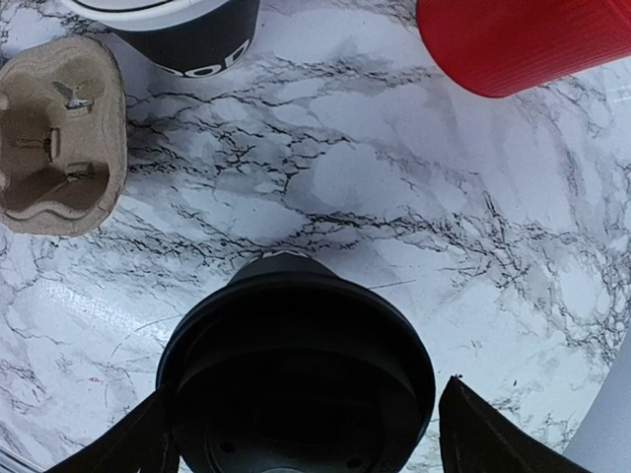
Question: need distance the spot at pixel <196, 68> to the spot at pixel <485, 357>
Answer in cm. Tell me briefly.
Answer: I'd say 28.3 cm.

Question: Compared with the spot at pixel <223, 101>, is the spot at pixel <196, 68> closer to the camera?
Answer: yes

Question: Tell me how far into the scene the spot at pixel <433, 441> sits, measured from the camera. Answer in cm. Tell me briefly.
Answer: The camera is 24.1 cm from the spot at pixel <433, 441>.

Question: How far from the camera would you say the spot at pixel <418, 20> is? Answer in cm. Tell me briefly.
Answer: Depth: 19.3 cm.

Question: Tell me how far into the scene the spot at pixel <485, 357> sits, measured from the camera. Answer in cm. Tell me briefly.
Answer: Close to 23.5 cm.

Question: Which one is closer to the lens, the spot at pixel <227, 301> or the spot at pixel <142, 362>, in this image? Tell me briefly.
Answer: The spot at pixel <227, 301>, I think.

